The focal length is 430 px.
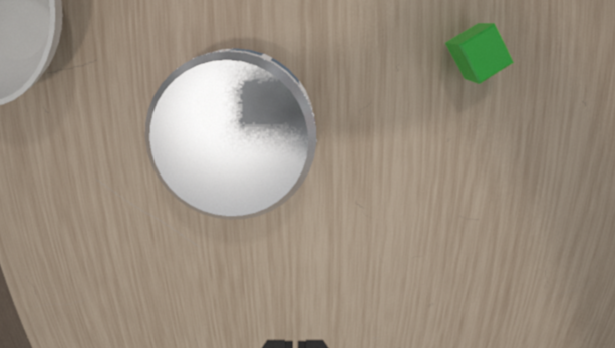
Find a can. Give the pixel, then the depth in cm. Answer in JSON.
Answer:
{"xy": [231, 133], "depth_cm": 20.1}

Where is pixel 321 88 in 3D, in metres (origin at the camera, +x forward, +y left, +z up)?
(0.230, -0.008, 0.046)

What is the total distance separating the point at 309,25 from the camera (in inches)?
8.60

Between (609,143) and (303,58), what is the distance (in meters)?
0.212

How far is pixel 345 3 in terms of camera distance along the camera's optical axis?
21.5 cm

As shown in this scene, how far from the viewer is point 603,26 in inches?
8.59

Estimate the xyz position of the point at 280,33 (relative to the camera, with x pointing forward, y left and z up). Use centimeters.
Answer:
(21.9, 1.4, 7.4)

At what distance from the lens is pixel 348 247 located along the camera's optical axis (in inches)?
10.31

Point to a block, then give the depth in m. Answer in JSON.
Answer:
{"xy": [480, 52], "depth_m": 0.202}

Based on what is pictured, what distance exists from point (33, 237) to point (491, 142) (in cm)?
30.6

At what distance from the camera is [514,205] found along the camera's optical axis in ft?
0.840

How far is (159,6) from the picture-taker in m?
0.212

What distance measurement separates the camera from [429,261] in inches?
10.52

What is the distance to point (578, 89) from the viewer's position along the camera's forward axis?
0.232m

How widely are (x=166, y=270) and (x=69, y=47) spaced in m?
0.151
